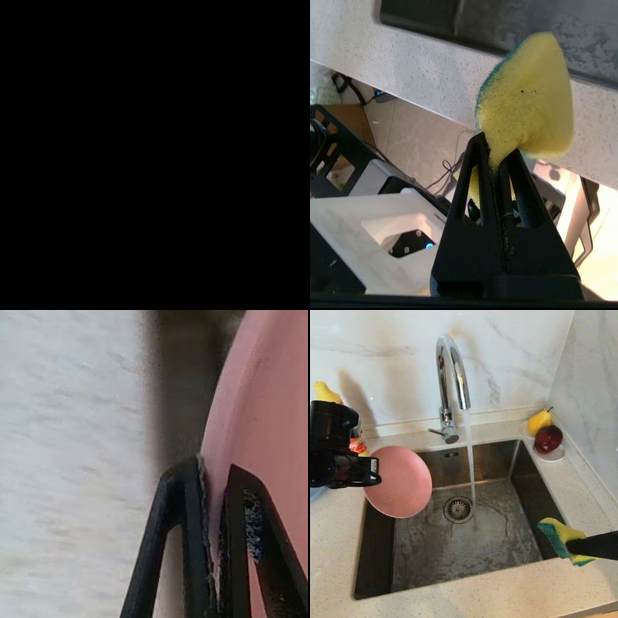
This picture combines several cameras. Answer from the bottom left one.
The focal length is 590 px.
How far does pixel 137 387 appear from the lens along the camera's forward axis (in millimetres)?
229

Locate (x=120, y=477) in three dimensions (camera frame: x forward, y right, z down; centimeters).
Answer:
(22.6, -1.3, 0.5)

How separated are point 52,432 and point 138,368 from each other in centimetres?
4.2

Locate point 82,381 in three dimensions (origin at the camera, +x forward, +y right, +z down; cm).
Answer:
(23.3, -2.8, -3.2)

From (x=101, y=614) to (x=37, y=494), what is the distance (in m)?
0.053

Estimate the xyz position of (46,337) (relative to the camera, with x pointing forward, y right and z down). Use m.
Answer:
(0.239, -0.043, -0.050)

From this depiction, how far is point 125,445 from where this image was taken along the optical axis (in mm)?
227

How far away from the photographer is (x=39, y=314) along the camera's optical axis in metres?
0.241

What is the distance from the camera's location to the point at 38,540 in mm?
230

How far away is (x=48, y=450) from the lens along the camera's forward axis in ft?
0.762

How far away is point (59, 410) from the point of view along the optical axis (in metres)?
0.233

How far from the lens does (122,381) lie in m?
0.230

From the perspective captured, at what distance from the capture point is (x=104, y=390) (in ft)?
0.758

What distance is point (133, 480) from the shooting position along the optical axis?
22.5cm
